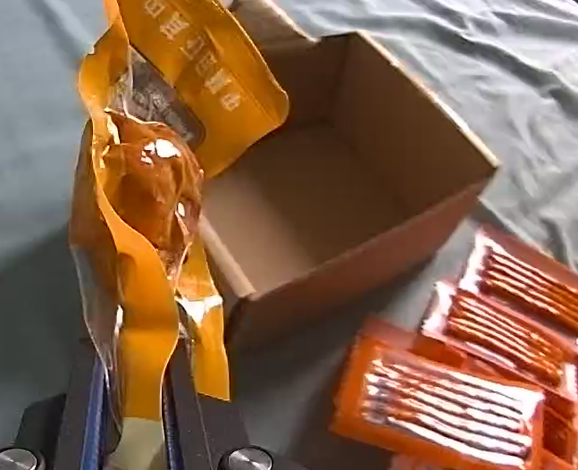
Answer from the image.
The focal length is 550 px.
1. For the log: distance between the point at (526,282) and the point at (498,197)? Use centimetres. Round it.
My estimate is 7 centimetres.
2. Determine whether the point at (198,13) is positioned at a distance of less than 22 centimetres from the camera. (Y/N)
Y
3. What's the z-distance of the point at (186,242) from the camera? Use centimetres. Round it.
The depth is 13 centimetres.
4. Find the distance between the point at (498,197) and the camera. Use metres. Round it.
About 0.39 metres from the camera.
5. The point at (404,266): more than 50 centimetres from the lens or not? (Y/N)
N
